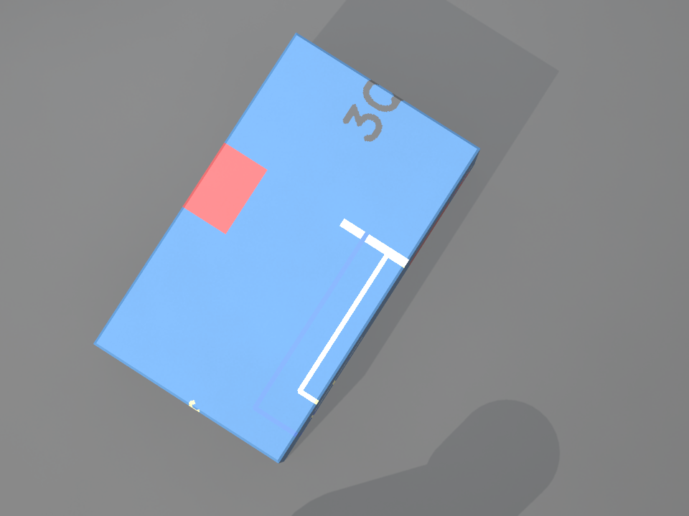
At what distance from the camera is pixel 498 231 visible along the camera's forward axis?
0.686m

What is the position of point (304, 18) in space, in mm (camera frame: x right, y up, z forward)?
(-14, 83, 693)

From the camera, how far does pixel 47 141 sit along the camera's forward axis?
69.1 cm

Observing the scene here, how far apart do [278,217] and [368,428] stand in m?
0.085

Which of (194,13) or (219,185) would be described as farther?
(194,13)

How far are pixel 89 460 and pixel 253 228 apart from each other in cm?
10.4

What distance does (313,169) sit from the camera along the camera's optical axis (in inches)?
25.41

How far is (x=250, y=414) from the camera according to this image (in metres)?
0.639

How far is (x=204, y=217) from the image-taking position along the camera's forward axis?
64.5 cm

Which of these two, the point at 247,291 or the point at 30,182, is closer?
the point at 247,291

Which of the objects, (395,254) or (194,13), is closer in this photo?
(395,254)

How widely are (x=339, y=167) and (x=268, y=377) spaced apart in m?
0.072

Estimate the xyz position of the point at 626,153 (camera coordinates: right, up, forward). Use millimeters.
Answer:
(97, 36, 687)

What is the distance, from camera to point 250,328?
0.641m

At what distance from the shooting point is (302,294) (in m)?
0.642

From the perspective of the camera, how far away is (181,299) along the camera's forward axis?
0.642 meters

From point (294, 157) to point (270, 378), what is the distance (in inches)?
2.83

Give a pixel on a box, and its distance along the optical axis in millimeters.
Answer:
[288, 248], 643 millimeters
